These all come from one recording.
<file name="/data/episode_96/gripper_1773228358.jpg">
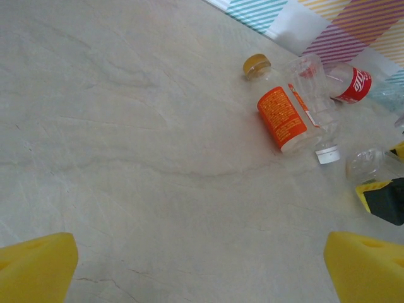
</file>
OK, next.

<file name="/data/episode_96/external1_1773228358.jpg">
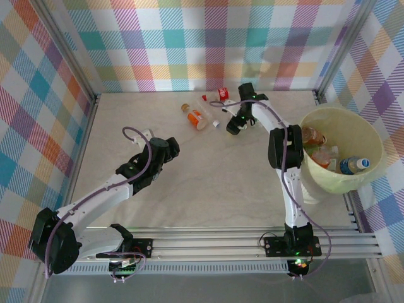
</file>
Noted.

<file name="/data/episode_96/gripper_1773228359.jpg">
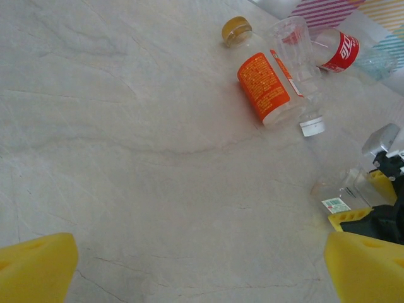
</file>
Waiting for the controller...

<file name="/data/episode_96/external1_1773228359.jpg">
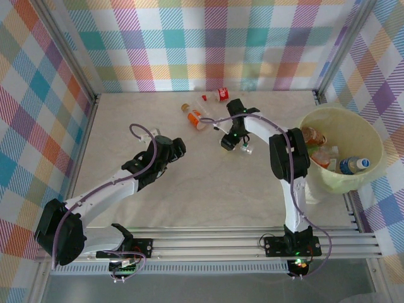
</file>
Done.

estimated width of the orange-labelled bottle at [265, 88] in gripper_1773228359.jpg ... 5.6 cm
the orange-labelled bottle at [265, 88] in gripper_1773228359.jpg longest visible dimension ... 16.0 cm
